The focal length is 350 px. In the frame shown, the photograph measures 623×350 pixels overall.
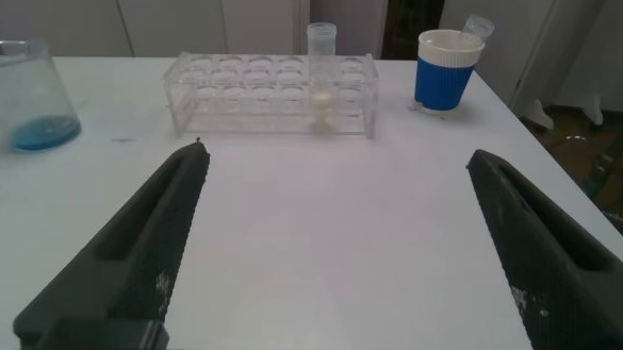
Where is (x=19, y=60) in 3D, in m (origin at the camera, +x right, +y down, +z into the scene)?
(-0.286, -0.113, 0.333)

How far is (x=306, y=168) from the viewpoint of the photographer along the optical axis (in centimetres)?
36.9

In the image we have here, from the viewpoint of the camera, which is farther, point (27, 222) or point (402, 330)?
point (27, 222)

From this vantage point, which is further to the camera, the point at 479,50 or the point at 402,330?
the point at 479,50

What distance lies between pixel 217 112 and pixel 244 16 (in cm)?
91.4

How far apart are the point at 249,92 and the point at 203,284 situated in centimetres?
21.6

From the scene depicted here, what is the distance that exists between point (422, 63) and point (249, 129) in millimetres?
228

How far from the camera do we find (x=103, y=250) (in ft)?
0.261

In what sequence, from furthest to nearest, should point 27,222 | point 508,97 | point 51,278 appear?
point 508,97 → point 27,222 → point 51,278

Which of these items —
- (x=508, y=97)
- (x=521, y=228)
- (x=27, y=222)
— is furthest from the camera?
(x=508, y=97)

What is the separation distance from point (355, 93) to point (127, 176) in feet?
0.860

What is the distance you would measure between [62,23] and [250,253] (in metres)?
1.389

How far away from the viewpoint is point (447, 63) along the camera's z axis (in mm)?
405

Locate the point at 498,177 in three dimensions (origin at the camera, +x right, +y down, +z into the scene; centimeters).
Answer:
(5.8, 0.1, 10.6)

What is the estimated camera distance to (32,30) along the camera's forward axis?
1174 mm

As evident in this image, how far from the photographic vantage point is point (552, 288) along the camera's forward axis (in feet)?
0.258

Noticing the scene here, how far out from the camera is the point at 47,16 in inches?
46.34

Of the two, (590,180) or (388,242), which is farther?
(590,180)

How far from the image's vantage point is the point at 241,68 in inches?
16.41

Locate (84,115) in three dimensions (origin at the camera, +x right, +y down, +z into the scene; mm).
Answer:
(-300, -79, 451)

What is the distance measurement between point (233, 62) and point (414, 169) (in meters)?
0.251

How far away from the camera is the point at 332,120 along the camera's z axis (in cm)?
41.9

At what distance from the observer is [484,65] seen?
1515 millimetres
